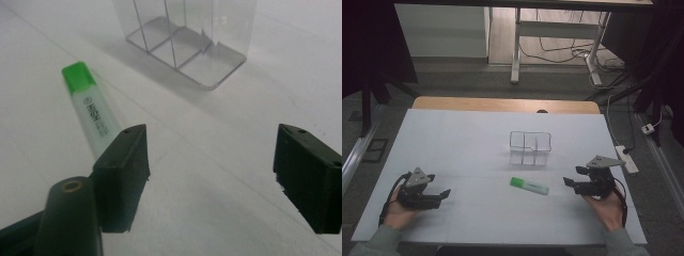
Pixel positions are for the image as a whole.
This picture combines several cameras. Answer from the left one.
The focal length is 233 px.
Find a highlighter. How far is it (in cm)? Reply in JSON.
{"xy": [90, 110], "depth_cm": 18.5}
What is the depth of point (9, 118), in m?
0.206
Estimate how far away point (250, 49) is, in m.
0.236
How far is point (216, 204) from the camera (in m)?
0.152
